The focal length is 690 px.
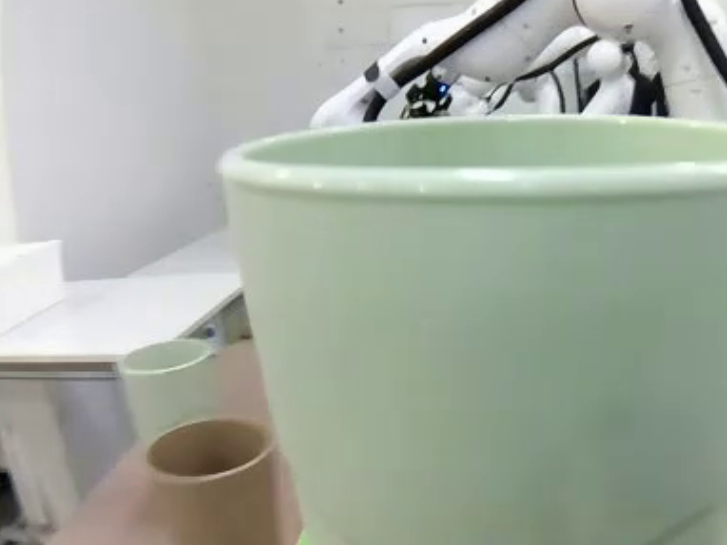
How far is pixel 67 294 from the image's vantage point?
5.510ft

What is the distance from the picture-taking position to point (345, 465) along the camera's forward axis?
0.247ft

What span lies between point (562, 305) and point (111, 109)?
2.67 m

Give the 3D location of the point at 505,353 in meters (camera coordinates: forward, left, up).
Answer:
(0.061, -0.013, -0.007)

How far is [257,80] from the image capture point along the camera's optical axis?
3.54 meters

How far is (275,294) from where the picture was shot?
73mm

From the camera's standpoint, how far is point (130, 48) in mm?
2595

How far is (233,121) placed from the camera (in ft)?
11.73

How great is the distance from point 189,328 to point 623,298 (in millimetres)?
1305

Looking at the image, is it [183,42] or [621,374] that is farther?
[183,42]

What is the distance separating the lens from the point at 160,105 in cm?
289.8

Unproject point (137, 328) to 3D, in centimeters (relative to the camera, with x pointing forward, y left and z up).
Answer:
(130.8, 44.4, -10.6)

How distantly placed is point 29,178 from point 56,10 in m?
0.58

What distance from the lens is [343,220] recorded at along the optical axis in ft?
0.20

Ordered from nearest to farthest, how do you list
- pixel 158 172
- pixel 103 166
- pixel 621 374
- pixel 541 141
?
pixel 621 374, pixel 541 141, pixel 103 166, pixel 158 172

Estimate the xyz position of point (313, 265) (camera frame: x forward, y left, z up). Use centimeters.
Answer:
(6.7, 0.5, 0.1)

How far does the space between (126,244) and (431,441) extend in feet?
8.83

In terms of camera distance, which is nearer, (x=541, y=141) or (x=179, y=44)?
(x=541, y=141)

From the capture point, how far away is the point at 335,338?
0.07 meters

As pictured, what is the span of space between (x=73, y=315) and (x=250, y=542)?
1203mm

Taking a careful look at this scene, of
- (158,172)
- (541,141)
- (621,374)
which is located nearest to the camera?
(621,374)

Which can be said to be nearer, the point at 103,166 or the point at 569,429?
the point at 569,429
